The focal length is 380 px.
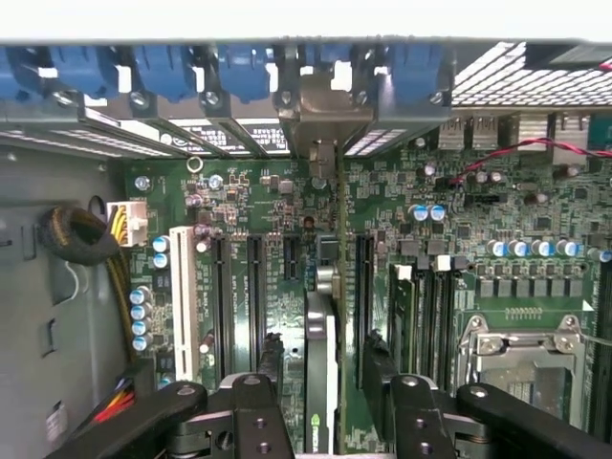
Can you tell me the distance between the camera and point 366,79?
10.1 cm

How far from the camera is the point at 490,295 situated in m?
0.217

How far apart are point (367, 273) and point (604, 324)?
14.6cm

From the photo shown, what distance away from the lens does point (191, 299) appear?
21.2 cm

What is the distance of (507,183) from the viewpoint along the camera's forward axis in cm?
21.3

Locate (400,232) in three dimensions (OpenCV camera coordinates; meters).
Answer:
(0.054, -0.001, 0.215)

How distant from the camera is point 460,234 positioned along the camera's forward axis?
215 mm

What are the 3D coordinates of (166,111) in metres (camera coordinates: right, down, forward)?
(-0.039, -0.034, 0.105)

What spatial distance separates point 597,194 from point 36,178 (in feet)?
0.933

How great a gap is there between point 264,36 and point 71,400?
0.189 meters

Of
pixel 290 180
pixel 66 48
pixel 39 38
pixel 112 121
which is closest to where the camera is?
pixel 39 38

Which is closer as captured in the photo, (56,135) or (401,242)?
(56,135)

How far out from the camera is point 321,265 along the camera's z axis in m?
0.159

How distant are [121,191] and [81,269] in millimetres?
58

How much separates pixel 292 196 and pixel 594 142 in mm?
171

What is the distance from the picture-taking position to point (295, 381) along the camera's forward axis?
224 millimetres

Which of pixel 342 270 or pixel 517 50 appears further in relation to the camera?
pixel 342 270

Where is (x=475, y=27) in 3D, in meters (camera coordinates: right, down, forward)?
(0.028, -0.034, 0.061)

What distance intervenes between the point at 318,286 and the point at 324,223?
0.204 feet

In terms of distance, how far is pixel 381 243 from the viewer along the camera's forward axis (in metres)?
0.216

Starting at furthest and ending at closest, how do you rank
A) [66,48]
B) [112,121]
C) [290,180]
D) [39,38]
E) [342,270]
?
[290,180], [342,270], [112,121], [66,48], [39,38]

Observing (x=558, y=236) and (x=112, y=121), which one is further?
(x=558, y=236)

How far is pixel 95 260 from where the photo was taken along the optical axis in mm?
164
